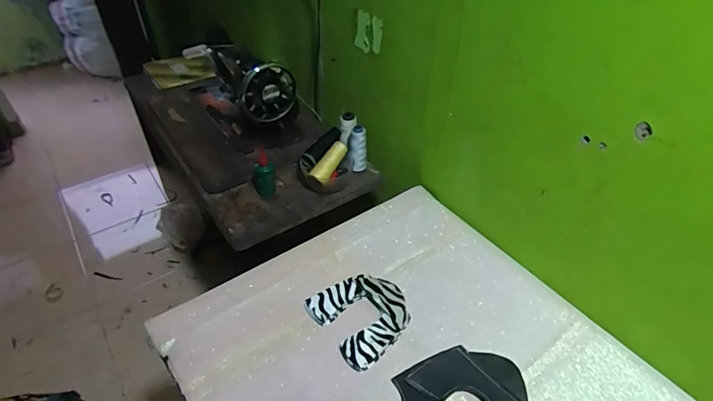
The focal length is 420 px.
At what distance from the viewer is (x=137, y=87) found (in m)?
1.18

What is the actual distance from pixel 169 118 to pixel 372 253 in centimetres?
67.8

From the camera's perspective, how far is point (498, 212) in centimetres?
78.9

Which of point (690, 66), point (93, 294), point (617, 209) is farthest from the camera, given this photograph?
point (93, 294)

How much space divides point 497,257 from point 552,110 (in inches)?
11.96

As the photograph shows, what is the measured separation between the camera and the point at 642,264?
60.2cm

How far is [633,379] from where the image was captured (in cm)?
64.0

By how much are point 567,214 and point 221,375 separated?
59.4cm

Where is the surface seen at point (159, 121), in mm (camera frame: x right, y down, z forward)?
(-542, -216, 1157)

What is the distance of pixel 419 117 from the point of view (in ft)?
3.05

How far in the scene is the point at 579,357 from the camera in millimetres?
665

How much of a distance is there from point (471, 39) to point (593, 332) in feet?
1.75

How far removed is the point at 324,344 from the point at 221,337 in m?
0.17

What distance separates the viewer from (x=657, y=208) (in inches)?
21.91

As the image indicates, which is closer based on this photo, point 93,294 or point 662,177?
point 662,177

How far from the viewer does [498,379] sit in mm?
626

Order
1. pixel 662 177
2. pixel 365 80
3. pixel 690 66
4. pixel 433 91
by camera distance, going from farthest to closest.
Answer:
pixel 365 80 > pixel 433 91 > pixel 662 177 > pixel 690 66

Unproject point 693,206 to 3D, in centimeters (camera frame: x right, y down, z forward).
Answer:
(41.8, 0.7, 52.3)

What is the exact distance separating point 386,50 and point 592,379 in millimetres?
731

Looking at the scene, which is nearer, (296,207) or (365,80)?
(296,207)

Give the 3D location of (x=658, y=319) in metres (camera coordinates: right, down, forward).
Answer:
(0.438, 0.173, 0.611)

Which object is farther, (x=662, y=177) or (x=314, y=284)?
(x=314, y=284)

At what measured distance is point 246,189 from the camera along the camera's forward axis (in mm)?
936
